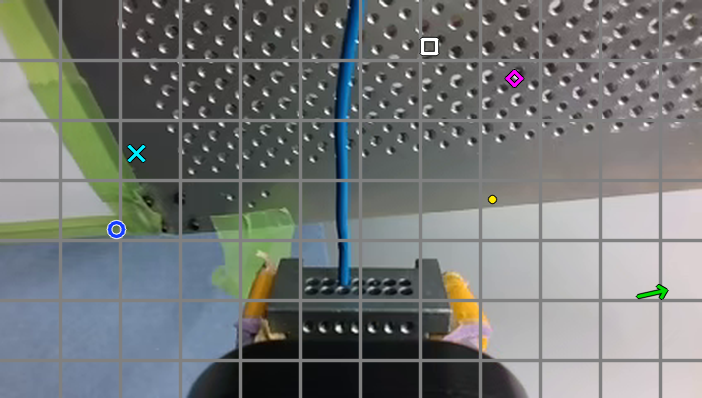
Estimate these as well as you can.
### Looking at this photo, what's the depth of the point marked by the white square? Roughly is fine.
Relative to the camera, the point marked by the white square sits at a depth of 13 inches.

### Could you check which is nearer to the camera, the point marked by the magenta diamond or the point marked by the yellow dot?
Of the point marked by the magenta diamond and the point marked by the yellow dot, the one in front from the camera's view is the point marked by the magenta diamond.

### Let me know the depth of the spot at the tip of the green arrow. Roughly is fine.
The range from the camera to the spot at the tip of the green arrow is 22 inches.

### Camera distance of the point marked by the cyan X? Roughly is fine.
The depth at the point marked by the cyan X is 15 inches.

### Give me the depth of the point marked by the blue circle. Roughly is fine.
Measured from the camera, the point marked by the blue circle is 17 inches away.

